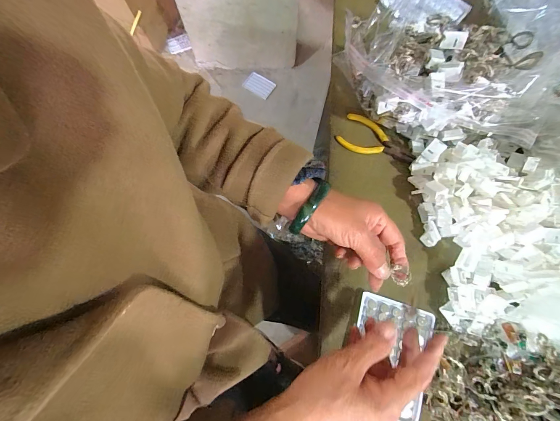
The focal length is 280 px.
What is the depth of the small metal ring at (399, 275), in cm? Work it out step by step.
Opposite edges: (400, 264), (400, 286)
Actual size across the view ≈ 2.3 cm
Apparent size = 286 − 264 = 22 px
Depth = focal length × actual size / apparent size = 280 × 2.3 / 22 = 29.3 cm
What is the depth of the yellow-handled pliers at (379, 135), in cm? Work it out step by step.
Opposite edges: (347, 119), (413, 156)
Actual size across the view ≈ 11.3 cm
Apparent size = √((413 − 347)² + (156 − 119)²) = 76 px
Depth = focal length × actual size / apparent size = 280 × 11.3 / 76 = 41.6 cm
